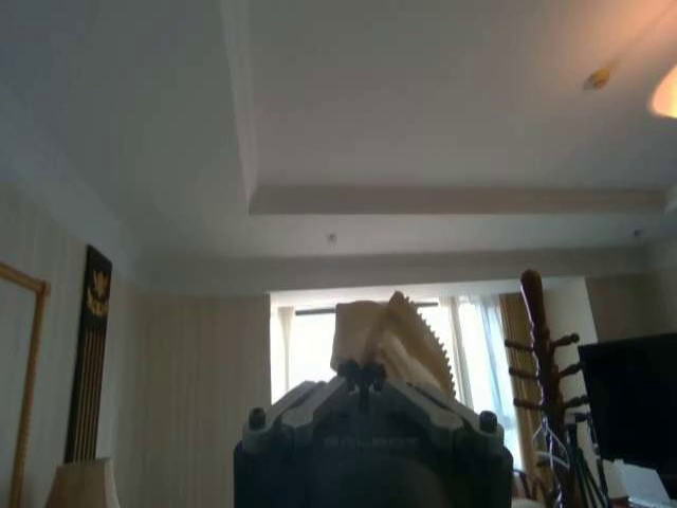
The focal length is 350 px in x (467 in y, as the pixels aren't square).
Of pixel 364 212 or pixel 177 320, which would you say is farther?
pixel 177 320

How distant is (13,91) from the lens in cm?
147.1

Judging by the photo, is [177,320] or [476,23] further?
[177,320]

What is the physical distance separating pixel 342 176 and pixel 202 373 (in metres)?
1.992

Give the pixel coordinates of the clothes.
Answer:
(387, 337)

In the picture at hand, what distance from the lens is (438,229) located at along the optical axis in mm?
3286

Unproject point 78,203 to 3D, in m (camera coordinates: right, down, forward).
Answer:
(-1.592, -0.242, 2.043)

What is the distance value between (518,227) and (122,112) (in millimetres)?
3384

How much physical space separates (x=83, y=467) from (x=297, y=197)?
1.756 meters

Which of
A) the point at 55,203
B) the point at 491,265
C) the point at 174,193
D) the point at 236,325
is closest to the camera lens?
the point at 55,203

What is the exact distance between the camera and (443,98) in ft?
6.548

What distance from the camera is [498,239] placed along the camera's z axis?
369.0cm

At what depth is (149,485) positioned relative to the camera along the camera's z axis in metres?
2.933

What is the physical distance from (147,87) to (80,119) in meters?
0.418

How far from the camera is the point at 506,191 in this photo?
304.2 centimetres

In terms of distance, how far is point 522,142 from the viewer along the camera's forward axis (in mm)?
2449

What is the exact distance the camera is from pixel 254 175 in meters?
2.408

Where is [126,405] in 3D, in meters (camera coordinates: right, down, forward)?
(-1.741, 0.887, 2.723)
